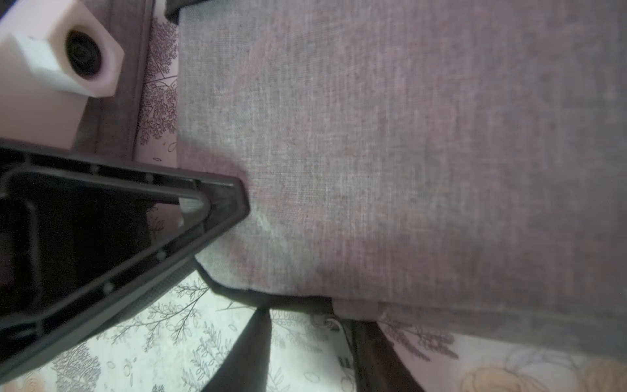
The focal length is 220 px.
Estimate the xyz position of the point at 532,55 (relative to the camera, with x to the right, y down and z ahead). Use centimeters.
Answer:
(6.9, -4.1, 6.8)

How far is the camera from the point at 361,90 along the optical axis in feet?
0.26

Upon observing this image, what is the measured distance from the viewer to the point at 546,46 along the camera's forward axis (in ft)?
0.22

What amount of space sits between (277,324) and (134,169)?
3.60 inches

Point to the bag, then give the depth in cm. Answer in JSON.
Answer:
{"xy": [407, 152], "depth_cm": 7.3}

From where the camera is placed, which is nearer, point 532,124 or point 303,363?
point 532,124

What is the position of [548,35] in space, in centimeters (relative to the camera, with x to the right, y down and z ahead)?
(7.2, -4.5, 6.6)

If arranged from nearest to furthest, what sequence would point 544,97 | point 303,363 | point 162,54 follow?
point 544,97, point 303,363, point 162,54

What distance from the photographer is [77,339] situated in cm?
7.0

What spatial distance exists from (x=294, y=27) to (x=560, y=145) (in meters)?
0.10

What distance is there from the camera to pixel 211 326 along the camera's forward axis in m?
0.12

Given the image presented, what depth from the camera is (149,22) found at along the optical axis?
0.518 feet

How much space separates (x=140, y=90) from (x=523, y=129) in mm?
214

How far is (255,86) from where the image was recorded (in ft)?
0.31

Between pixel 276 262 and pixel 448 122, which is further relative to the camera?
pixel 276 262

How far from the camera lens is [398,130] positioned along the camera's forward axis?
0.243ft

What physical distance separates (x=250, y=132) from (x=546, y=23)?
0.10 m

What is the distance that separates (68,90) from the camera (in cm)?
9.2
